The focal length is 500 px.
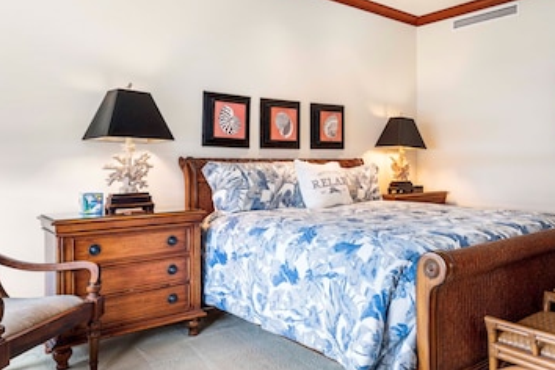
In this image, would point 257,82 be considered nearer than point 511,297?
No

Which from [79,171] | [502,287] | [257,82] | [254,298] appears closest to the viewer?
[502,287]

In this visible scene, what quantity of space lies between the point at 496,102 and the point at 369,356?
3769mm

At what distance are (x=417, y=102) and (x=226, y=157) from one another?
263cm

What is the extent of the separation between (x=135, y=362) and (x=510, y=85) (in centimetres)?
417

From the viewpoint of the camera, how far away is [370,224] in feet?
9.27

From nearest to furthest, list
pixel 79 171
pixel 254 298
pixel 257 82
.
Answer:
pixel 254 298 < pixel 79 171 < pixel 257 82

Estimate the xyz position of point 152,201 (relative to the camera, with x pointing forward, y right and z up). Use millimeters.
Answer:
(3591, -851, -110)

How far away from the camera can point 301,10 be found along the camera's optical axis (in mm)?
4726

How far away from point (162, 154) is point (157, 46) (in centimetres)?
83

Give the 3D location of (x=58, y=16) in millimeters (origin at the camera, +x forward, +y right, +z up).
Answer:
(3506, -1461, 1142)

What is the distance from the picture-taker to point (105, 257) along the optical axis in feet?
10.3

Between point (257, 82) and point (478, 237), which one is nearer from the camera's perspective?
point (478, 237)

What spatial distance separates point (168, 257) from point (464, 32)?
12.9 ft

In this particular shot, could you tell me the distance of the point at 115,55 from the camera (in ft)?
12.3

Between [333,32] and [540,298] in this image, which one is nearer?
[540,298]

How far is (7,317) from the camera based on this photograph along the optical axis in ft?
7.97

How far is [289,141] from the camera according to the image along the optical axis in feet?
15.3

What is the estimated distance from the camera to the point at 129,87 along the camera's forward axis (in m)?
3.73

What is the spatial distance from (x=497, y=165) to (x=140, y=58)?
3570 mm

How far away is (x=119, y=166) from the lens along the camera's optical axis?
137 inches

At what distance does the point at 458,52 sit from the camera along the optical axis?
17.4ft

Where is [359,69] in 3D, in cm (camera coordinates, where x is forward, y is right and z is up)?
(519, 88, 122)
